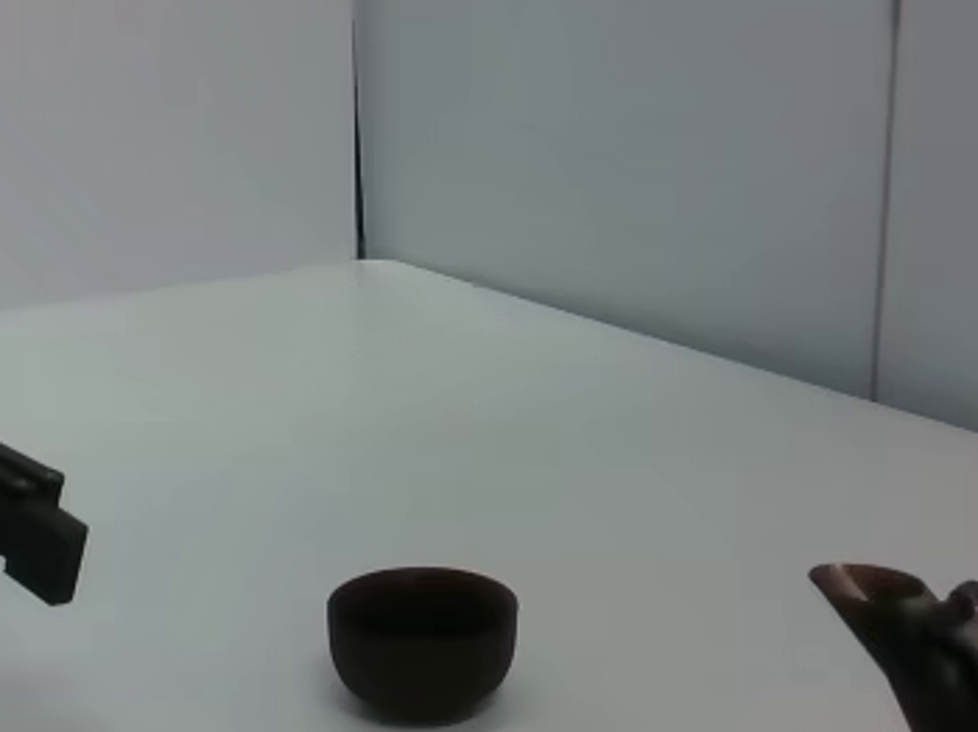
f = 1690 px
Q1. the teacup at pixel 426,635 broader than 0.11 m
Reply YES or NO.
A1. NO

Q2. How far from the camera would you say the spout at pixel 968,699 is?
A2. Around 29.1 cm

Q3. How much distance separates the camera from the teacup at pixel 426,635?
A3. Around 46.5 cm

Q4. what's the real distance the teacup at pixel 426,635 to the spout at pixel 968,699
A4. Around 19.2 cm

